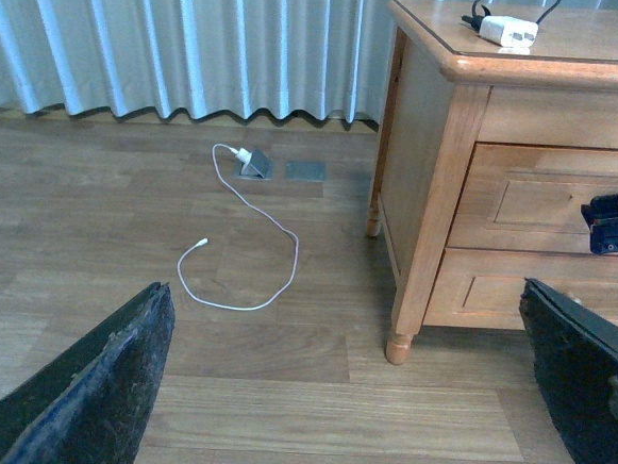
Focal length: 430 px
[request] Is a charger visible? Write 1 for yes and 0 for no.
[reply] 1
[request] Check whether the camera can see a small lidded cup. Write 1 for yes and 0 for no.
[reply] 0
